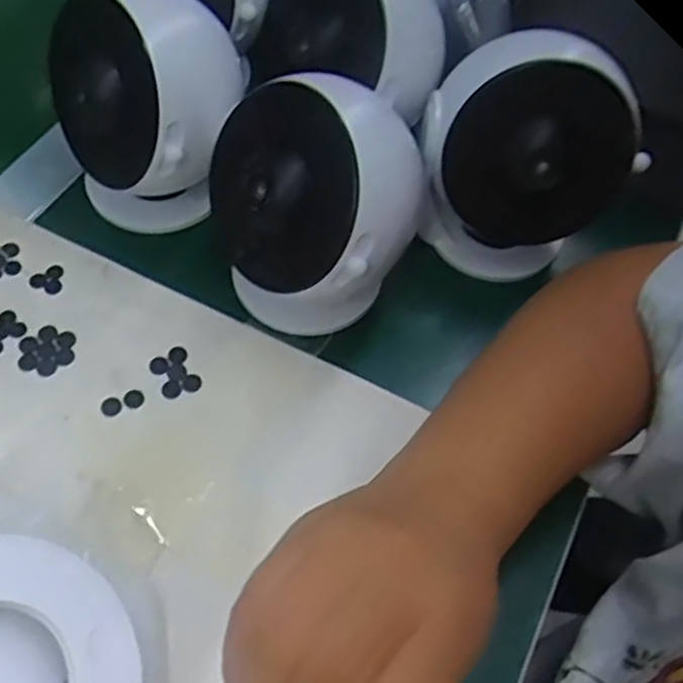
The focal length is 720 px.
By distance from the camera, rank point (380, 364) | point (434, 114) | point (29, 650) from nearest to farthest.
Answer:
point (29, 650) → point (434, 114) → point (380, 364)

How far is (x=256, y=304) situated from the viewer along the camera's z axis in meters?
0.398

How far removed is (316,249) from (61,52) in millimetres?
180

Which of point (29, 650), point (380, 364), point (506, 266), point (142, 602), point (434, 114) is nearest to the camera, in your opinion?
point (29, 650)

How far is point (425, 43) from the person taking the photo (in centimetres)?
40.8

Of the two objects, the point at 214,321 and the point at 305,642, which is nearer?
the point at 305,642

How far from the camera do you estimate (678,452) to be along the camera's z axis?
0.290 metres

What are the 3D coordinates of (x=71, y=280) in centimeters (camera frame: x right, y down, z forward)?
(-15.1, -3.4, 40.4)

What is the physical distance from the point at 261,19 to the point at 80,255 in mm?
173

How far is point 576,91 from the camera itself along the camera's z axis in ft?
1.288

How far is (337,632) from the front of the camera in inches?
7.29

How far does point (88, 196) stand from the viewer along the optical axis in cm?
43.4

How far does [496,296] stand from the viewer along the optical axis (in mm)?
428

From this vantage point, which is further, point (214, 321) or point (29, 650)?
point (214, 321)

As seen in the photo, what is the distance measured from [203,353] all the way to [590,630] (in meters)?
0.232

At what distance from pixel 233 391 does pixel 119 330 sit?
7.1 centimetres

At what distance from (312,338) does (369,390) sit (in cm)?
4.2

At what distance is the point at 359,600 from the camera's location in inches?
7.53

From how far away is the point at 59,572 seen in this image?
0.226 meters

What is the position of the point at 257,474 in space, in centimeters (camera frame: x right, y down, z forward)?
(-4.2, 6.6, 36.0)

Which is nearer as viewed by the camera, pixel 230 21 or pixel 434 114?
pixel 434 114

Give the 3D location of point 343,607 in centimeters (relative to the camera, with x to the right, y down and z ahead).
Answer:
(0.0, 7.0, 18.9)

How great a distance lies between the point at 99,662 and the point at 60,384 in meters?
0.185
